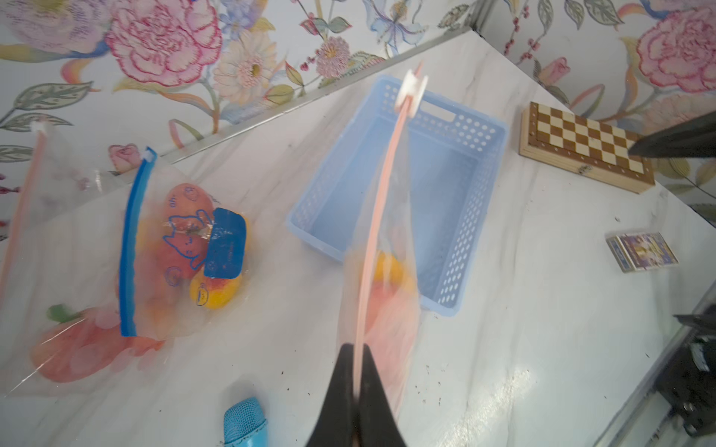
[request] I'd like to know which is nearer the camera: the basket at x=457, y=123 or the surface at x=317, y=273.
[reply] surface at x=317, y=273
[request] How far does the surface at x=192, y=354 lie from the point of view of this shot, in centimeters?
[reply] 34.9
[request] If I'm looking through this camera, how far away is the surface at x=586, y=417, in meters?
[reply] 0.343
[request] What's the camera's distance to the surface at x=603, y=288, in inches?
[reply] 16.4
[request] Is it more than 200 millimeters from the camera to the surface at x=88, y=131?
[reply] Yes
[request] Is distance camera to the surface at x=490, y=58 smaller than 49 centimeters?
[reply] No
